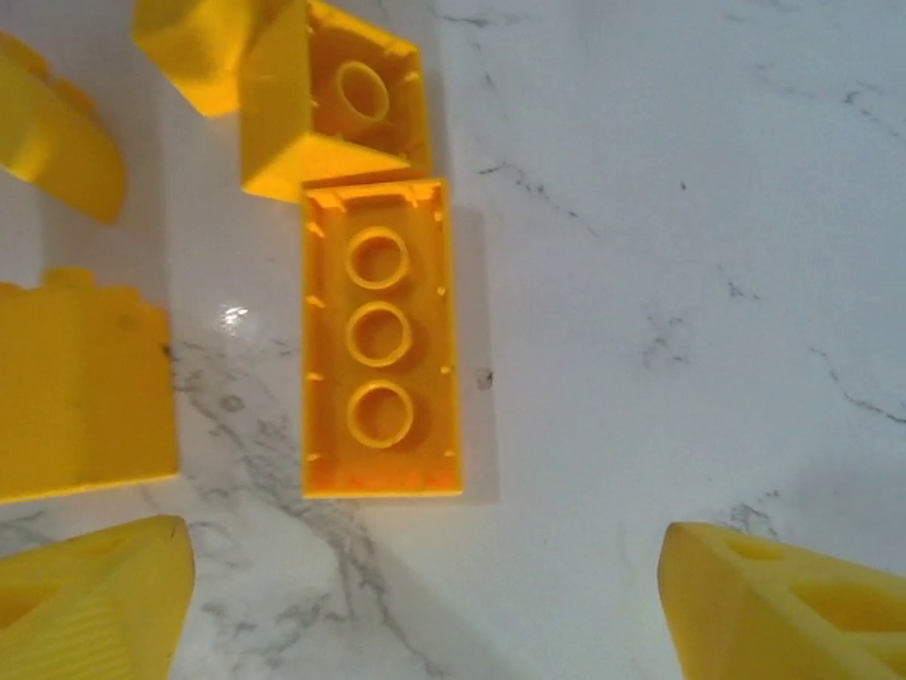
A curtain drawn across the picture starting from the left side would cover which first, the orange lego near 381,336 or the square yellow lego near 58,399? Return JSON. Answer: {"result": "the square yellow lego"}
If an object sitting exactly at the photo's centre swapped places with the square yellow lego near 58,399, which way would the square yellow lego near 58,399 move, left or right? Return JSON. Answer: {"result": "right"}
